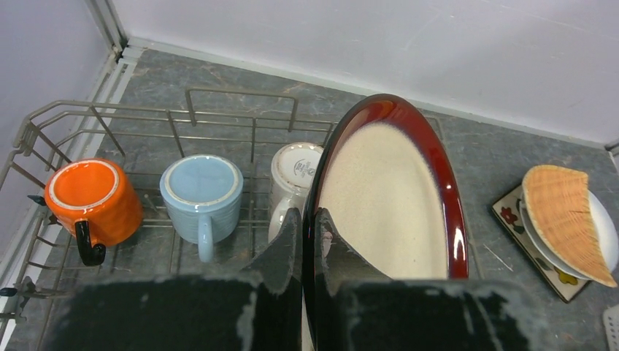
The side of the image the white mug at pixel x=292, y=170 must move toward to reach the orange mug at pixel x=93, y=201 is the left.
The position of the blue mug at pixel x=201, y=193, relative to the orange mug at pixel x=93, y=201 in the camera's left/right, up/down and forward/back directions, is 0.113 metres right, 0.008 metres up and 0.033 metres forward.
